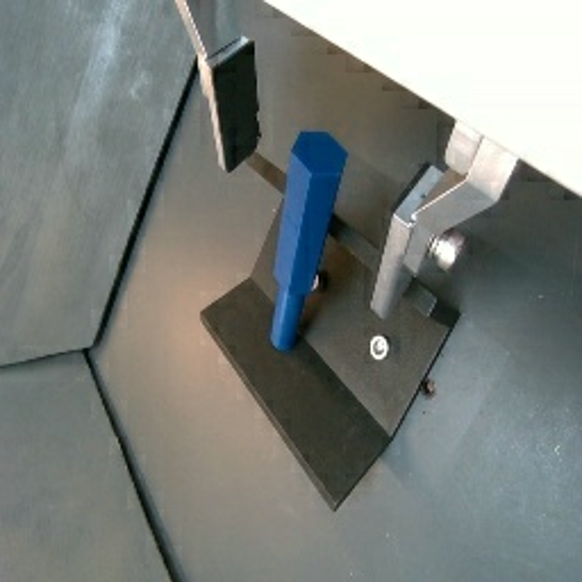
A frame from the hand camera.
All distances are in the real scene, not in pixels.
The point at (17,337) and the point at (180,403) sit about 21 cm from each other.
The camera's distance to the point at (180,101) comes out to 32 cm.
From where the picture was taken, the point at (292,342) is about 20 cm away.
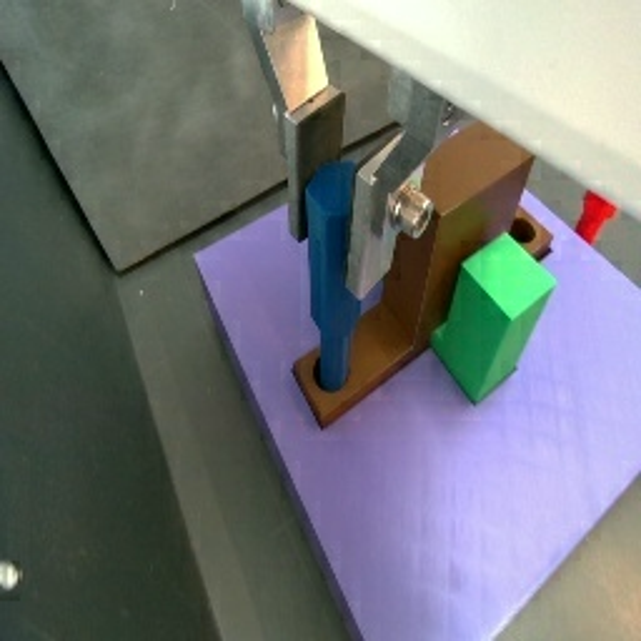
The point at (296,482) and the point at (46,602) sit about 10 cm from each other.
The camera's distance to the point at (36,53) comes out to 30 cm.
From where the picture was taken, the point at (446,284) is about 20 cm away.
